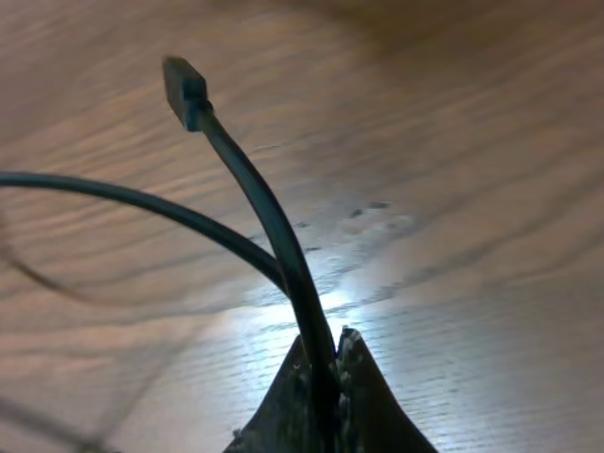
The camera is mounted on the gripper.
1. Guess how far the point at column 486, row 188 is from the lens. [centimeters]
17.8 centimeters
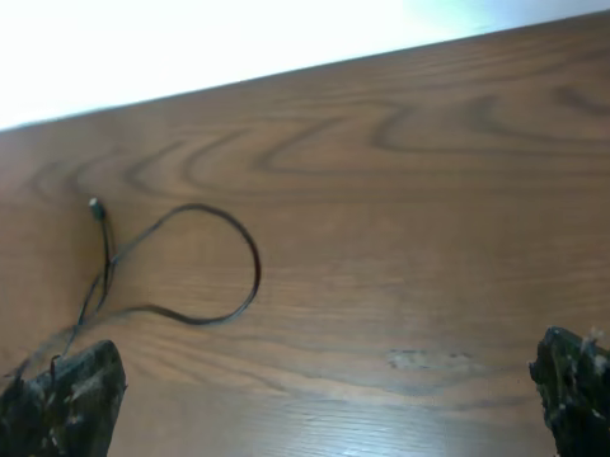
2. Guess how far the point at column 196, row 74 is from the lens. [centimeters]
48.8 centimeters
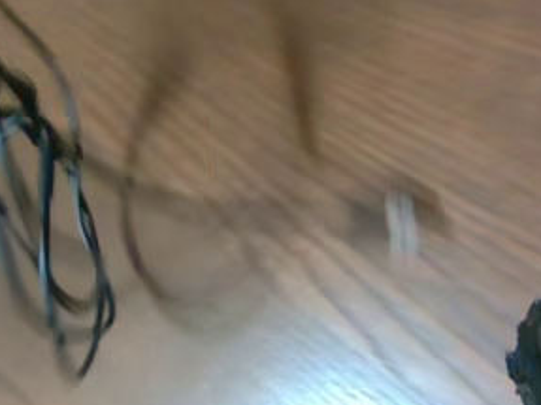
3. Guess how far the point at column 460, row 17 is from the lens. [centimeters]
30.8 centimeters
